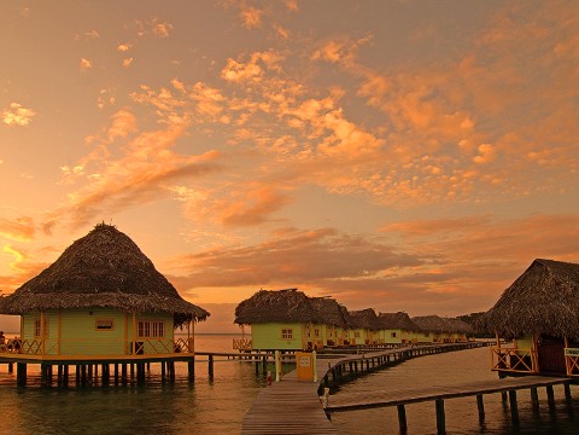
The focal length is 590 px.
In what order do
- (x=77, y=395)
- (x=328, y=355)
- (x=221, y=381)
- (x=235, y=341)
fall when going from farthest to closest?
(x=235, y=341) → (x=328, y=355) → (x=221, y=381) → (x=77, y=395)

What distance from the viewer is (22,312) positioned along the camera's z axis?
3069 centimetres

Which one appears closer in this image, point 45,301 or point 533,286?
point 533,286

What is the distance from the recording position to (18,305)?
29611 mm

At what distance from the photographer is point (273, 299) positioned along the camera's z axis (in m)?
51.8

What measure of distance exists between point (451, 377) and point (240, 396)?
1774 cm

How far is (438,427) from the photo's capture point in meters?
18.3

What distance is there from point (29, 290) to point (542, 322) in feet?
82.9

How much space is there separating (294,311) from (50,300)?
79.1 feet

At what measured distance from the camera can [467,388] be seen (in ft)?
64.2

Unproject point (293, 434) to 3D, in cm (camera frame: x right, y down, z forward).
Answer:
(10, 503, 1367)

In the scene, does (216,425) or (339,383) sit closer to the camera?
(216,425)

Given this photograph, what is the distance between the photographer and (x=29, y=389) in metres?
30.2

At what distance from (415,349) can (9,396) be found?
4495 cm

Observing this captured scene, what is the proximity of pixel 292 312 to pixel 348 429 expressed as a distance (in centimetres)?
3001

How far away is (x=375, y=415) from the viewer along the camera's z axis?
879 inches

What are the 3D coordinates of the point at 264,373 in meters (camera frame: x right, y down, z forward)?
(-1.61, 10.28, 38.83)

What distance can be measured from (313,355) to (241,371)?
2238cm

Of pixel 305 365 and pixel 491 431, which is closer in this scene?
pixel 491 431

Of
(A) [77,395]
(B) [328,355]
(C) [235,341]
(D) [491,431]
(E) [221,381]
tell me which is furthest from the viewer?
(C) [235,341]

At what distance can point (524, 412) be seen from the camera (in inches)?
893

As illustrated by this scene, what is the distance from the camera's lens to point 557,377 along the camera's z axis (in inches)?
849

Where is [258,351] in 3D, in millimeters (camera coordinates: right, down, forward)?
(-2622, 11476, 50836)
